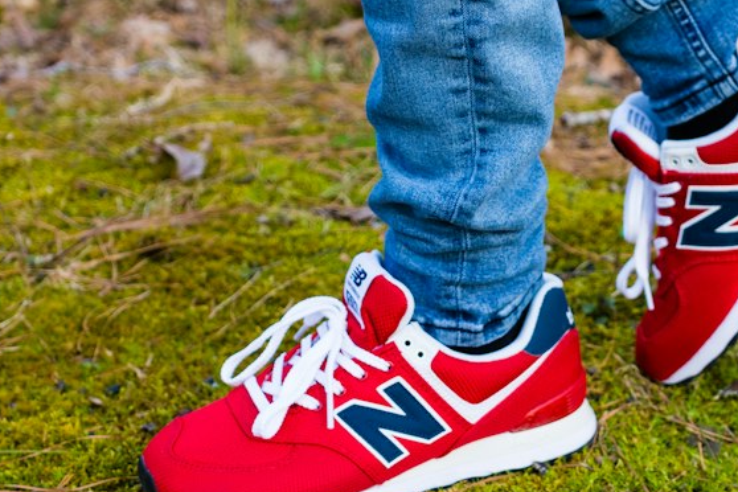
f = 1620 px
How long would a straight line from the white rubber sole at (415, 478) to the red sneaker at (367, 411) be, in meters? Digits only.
0.05
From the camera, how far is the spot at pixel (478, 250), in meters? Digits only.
0.96
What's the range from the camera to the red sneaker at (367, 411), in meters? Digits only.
0.99
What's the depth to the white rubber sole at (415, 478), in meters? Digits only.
1.00
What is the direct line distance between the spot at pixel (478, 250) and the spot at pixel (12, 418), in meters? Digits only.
0.35
